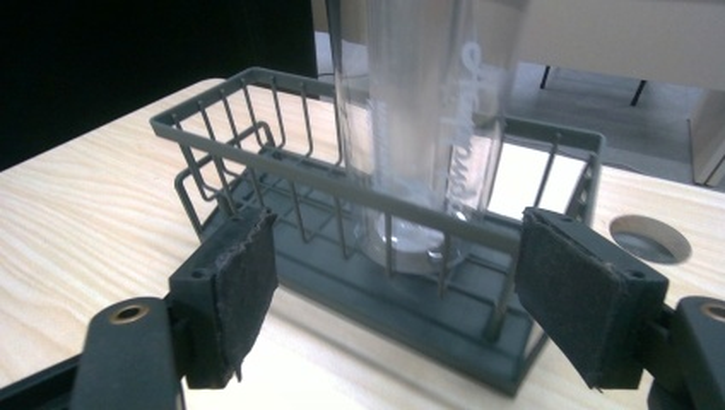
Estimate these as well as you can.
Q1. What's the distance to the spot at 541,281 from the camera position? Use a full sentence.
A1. Relative to the camera, the spot at 541,281 sits at a depth of 8.8 cm.

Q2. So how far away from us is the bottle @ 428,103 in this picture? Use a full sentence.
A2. The z-distance from the camera to the bottle @ 428,103 is 13.4 cm.

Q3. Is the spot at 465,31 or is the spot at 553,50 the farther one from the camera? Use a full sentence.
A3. From the camera's viewpoint, the farther of the spot at 465,31 and the spot at 553,50 is the spot at 553,50.

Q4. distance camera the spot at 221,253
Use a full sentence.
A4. The distance from the camera to the spot at 221,253 is 7.3 cm.

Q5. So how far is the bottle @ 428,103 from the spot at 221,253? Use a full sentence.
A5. The real-world distance between the bottle @ 428,103 and the spot at 221,253 is approximately 9.2 cm.

